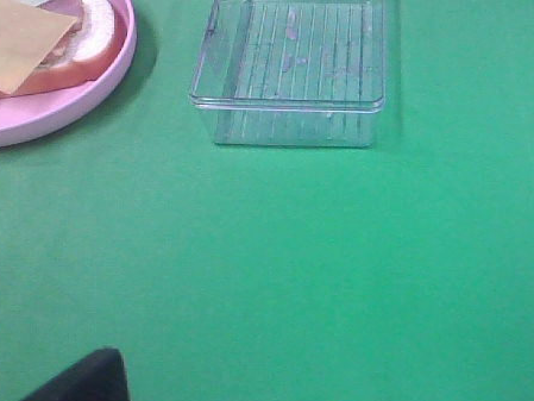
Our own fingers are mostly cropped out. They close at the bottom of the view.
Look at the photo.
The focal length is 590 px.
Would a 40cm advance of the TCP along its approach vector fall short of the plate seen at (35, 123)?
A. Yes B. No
B
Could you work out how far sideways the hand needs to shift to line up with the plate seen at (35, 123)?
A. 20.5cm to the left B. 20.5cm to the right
A
